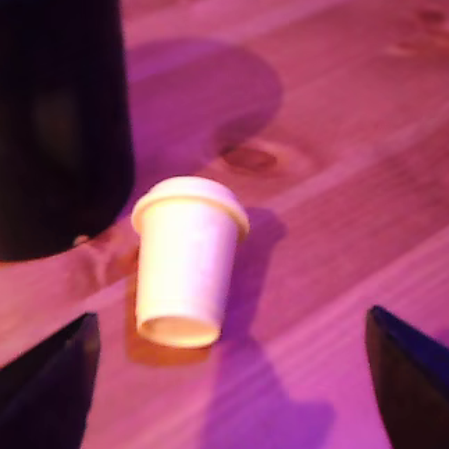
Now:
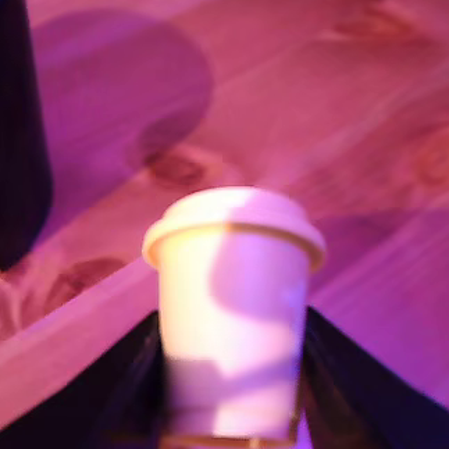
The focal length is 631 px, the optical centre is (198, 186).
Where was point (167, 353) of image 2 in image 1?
moved
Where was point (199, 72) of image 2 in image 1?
[269, 82]
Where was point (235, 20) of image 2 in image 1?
[301, 42]
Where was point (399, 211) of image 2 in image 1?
out of view
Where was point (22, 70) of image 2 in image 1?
[113, 30]
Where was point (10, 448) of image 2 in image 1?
on the gripper
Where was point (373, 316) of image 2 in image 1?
out of view
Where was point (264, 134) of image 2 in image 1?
[333, 130]
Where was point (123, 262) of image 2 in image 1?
hidden
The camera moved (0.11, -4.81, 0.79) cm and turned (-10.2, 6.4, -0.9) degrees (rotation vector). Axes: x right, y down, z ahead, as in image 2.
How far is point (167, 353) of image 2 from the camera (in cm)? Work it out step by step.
Match in image 1: it moved, so can't triangulate
Depth ≈ 11.0 cm
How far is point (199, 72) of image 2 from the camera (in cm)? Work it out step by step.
Match in image 1: (269, 82)
Lens distortion: small
With the camera's turn undone = (269, 82) rotated by (10.2, -6.4, 0.9) degrees = (202, -37)
Shift in y = -37 - 72 = -109 px
Pixels from centre = -37 - 186 = -223 px
Depth = (focal length · move down - pixels from centre · move ahead) / shift = (631 · (-4.81) - (-223) · 0.79) / (-109) = (-3035.11 - (-176.17)) / (-109) = -2858.94 / (-109) = 26.2 cm
